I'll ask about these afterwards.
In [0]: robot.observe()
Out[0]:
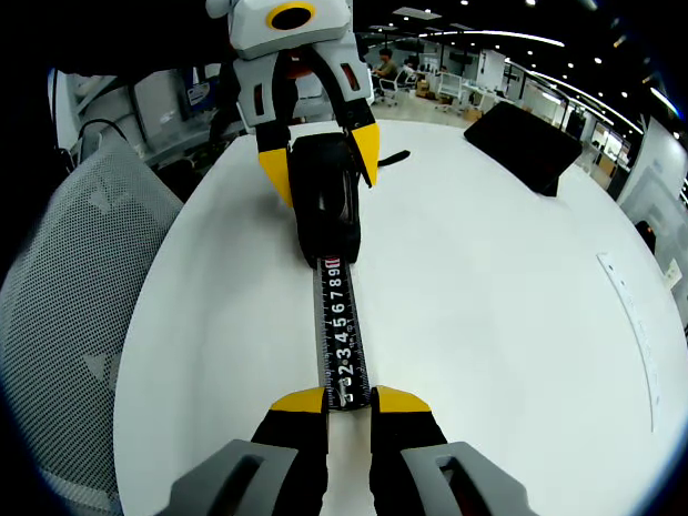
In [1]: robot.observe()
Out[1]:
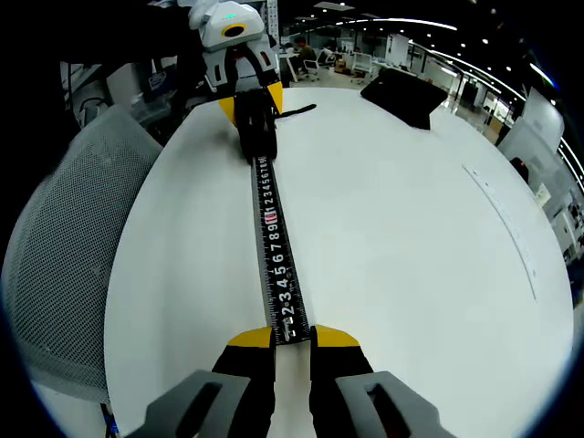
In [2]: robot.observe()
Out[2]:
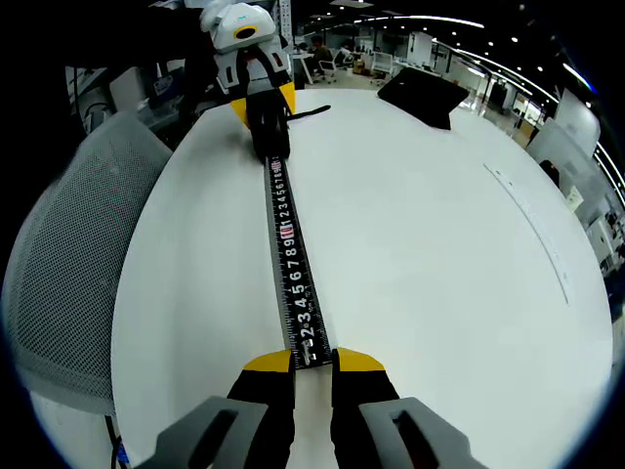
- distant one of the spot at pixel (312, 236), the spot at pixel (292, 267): the spot at pixel (312, 236)
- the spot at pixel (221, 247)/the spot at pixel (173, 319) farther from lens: the spot at pixel (221, 247)
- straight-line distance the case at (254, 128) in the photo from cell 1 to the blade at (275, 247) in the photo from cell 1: 159 mm
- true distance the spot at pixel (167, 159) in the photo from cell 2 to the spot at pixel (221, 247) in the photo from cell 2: 307 mm
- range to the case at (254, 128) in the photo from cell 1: 215 mm
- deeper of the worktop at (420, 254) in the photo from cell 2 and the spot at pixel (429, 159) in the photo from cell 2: the spot at pixel (429, 159) in the photo from cell 2
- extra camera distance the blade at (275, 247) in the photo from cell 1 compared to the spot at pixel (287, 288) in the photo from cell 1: 20 mm
